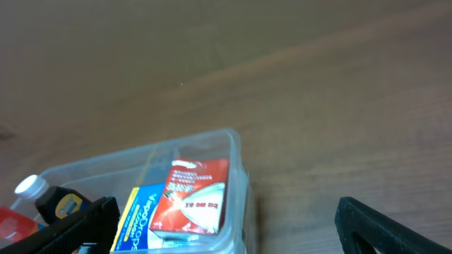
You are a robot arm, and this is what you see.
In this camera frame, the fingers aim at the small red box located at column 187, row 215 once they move down.
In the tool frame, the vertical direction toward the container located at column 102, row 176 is down.
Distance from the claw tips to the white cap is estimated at 12.9 in.
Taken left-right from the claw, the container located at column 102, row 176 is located 7.2 in left.
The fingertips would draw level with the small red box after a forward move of 3.9 in.
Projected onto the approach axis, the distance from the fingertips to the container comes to 8.0 in.
